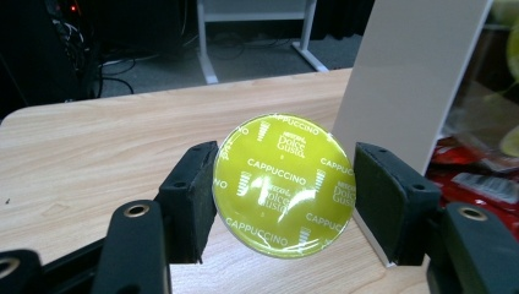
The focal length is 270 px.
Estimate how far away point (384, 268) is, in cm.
23.5
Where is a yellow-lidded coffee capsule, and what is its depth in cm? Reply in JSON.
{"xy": [283, 183], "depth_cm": 8.1}
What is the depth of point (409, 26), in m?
0.169
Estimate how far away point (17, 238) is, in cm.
22.8
